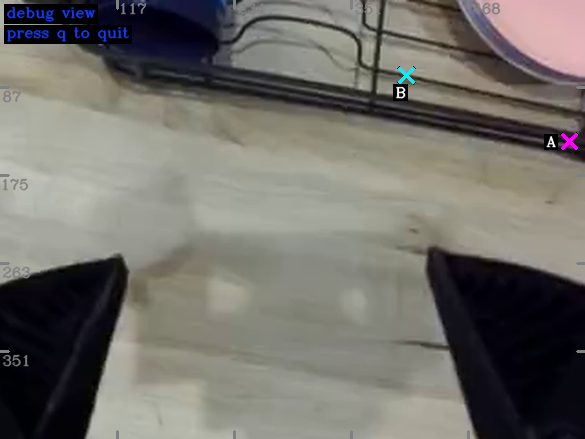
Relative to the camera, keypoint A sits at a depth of 43cm.
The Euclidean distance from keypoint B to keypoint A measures 11cm.
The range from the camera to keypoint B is 45cm.
